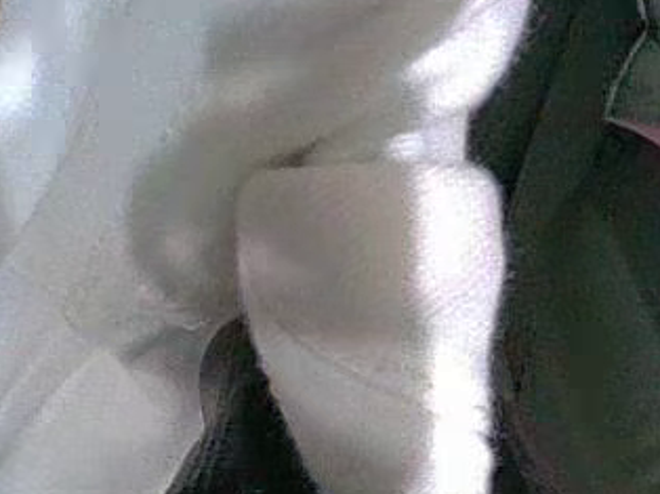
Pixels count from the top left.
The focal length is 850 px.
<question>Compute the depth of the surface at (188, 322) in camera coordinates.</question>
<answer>3.6 in.</answer>
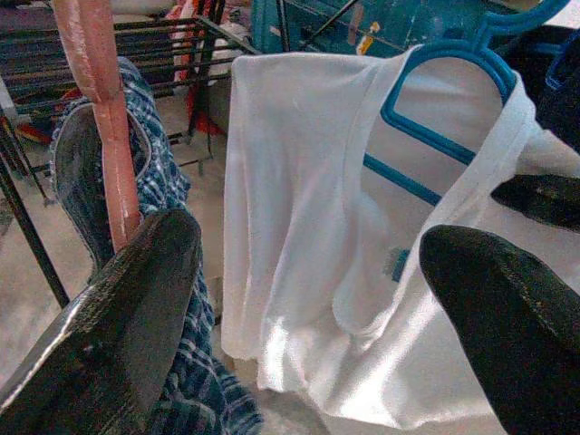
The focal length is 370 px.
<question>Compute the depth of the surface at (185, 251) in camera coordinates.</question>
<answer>3.5 in.</answer>
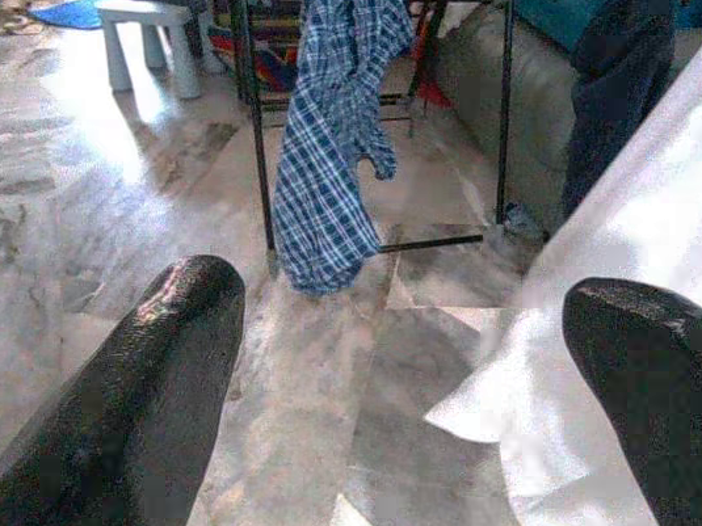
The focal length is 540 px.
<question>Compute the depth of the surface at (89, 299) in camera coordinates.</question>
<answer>42.6 in.</answer>
